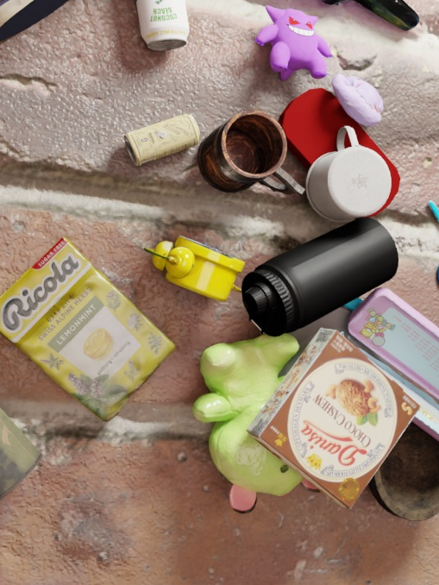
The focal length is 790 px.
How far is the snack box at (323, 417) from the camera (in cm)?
87.9
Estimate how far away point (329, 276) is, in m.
0.872
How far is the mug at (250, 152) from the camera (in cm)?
90.9
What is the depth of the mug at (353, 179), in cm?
92.4
